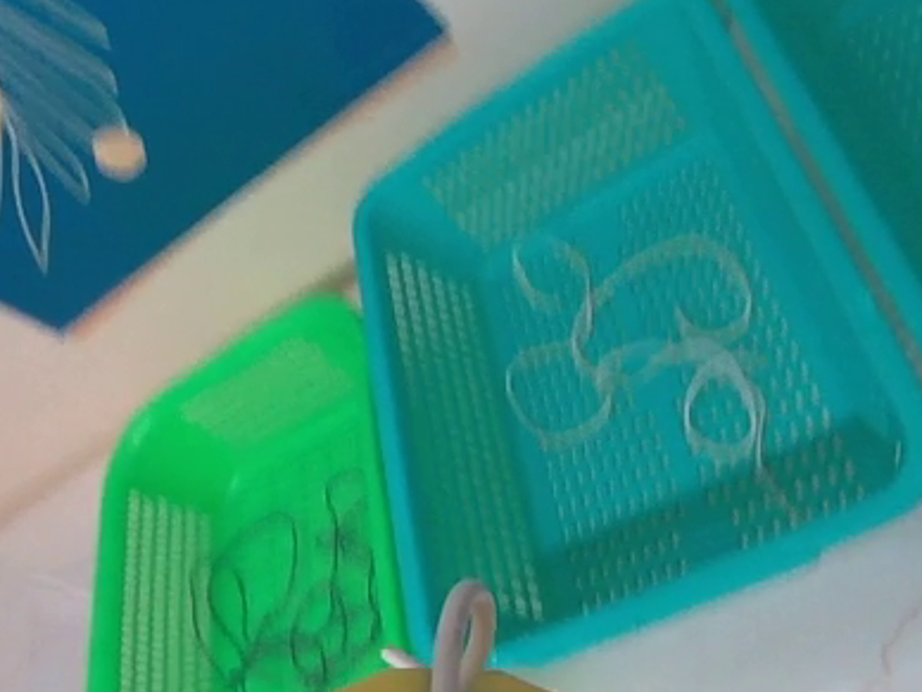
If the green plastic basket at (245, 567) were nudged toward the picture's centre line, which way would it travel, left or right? right
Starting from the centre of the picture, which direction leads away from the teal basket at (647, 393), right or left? left
